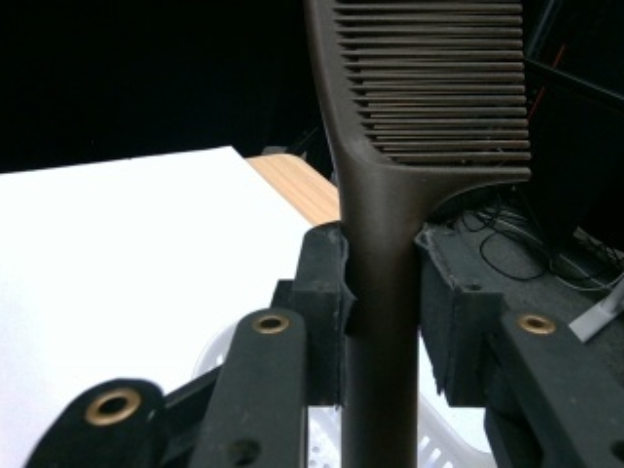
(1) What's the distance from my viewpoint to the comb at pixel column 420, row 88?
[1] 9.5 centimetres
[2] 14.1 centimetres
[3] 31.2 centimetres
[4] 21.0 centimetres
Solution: [1] 9.5 centimetres
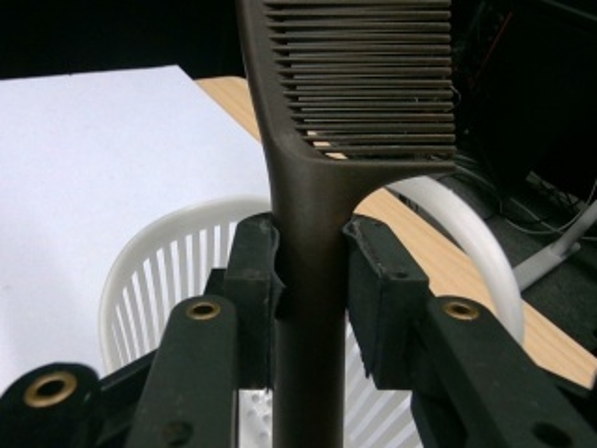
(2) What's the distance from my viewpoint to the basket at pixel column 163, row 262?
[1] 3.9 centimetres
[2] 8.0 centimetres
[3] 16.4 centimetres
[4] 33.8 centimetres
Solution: [3] 16.4 centimetres
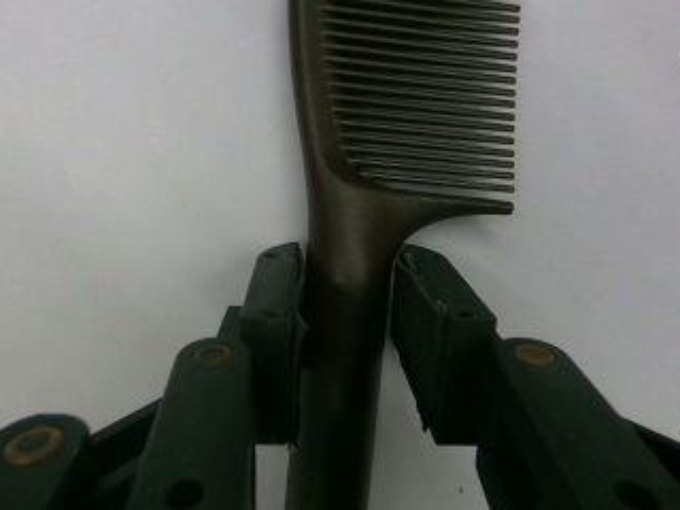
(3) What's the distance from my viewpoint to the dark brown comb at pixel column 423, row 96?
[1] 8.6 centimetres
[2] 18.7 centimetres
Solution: [1] 8.6 centimetres
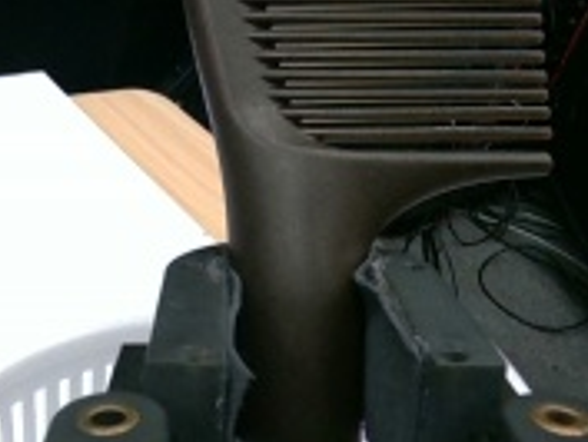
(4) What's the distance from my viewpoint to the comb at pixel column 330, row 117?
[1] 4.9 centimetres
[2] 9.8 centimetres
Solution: [2] 9.8 centimetres
